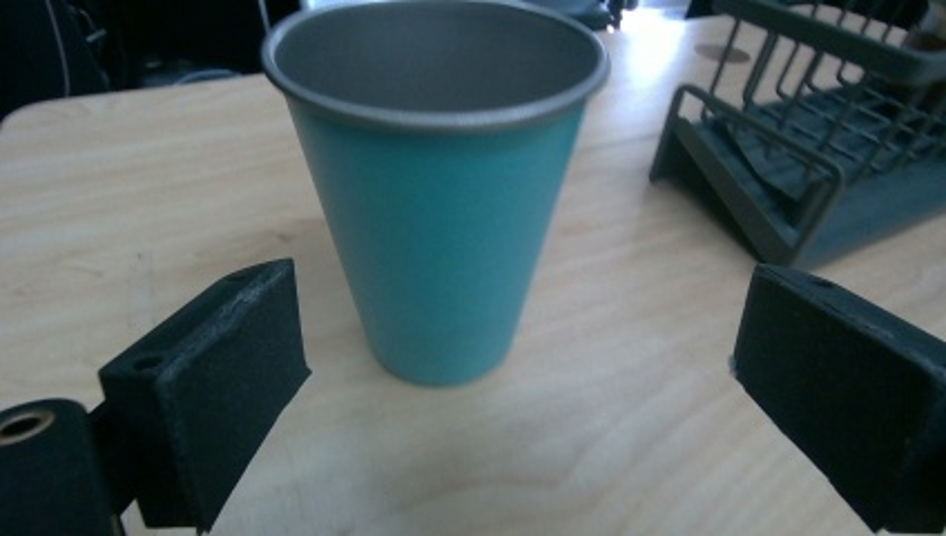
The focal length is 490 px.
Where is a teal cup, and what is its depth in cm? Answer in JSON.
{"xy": [438, 177], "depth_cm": 10.5}
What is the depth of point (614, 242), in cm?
24.2
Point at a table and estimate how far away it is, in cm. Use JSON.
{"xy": [143, 190], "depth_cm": 25.9}
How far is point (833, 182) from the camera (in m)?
0.191
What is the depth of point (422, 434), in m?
0.165
